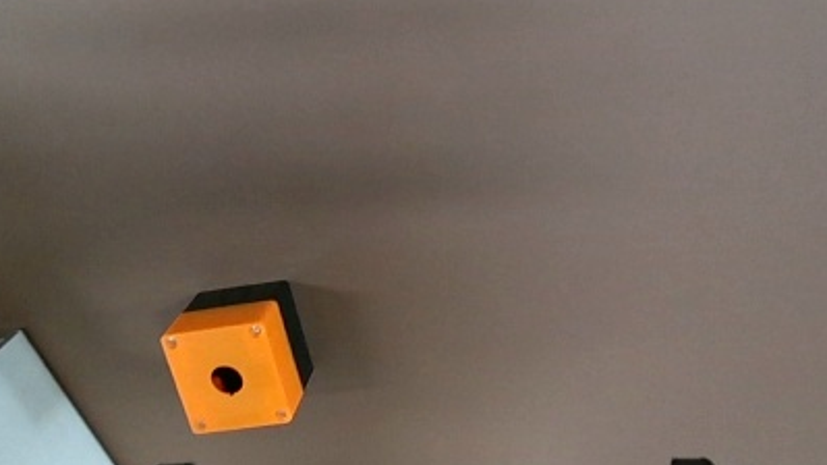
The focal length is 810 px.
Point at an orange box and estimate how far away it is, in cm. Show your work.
Location: (237, 347)
Edge pixels: (227, 288), (247, 426)
Apparent size = √((247 − 227)² + (426 − 288)²) = 139 px
True size ≈ 9.6 cm
Depth = focal length × true size ÷ apparent size = 810 × 9.6 ÷ 139 = 55.9 cm
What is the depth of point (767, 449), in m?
0.603
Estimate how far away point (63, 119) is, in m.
0.541
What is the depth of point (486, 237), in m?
0.556
